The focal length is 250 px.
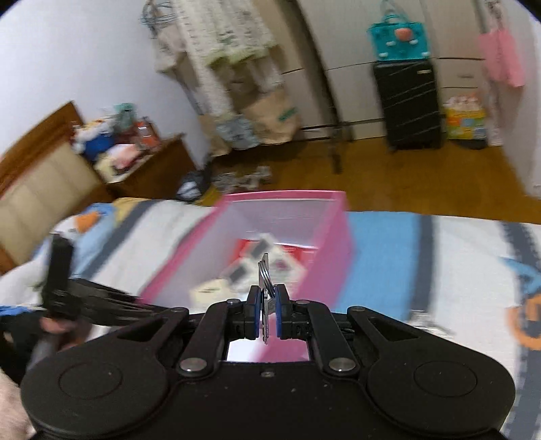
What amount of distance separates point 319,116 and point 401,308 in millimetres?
1585

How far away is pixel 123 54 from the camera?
109.9cm

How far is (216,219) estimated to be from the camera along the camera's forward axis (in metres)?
0.407

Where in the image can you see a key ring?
(264, 271)

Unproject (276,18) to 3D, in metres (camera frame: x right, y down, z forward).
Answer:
(0.064, -1.319, 1.108)

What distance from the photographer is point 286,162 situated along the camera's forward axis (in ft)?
5.242

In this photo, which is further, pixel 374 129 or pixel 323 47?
pixel 374 129

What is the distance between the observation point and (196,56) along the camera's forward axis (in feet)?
3.265

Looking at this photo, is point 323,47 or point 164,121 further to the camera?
point 164,121

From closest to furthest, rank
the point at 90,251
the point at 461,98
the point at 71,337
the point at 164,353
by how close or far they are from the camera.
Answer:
the point at 164,353, the point at 71,337, the point at 90,251, the point at 461,98

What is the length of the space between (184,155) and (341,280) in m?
1.170

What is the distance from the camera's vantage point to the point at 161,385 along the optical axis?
0.150ft

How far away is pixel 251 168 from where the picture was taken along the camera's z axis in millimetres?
1707

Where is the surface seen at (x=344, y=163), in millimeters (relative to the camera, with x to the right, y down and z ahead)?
(442, -408, 1342)

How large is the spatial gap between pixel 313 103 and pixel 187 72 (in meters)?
0.914

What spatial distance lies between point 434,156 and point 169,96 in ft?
5.564

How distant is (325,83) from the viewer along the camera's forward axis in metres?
1.282

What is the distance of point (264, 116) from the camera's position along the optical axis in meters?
1.339
